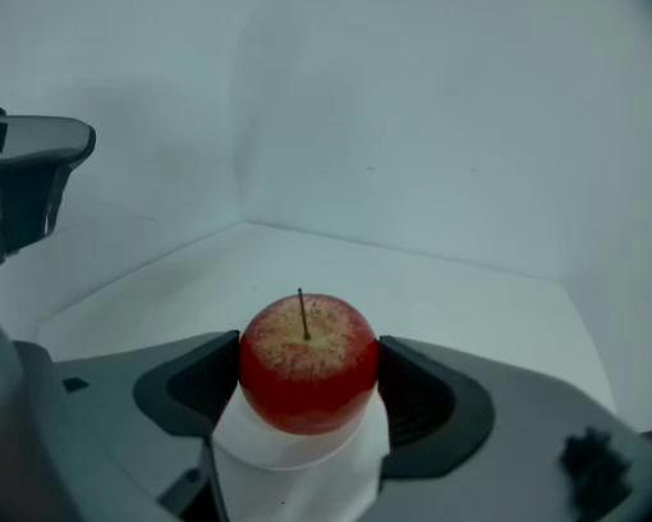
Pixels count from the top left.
Input: Please give distance of point (x=331, y=202) from point (x=276, y=379). In inches, please. Just the number.
Output: 14.9
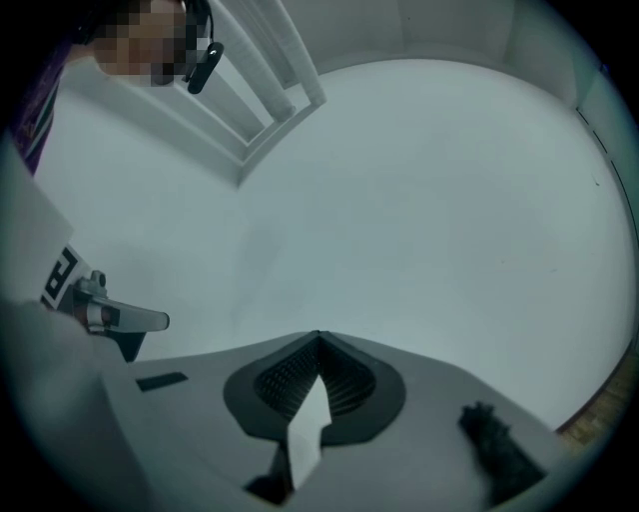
Input: Please give distance of point (x=366, y=320) from point (x=266, y=328). In inches, please. Just the number.
Output: 14.1
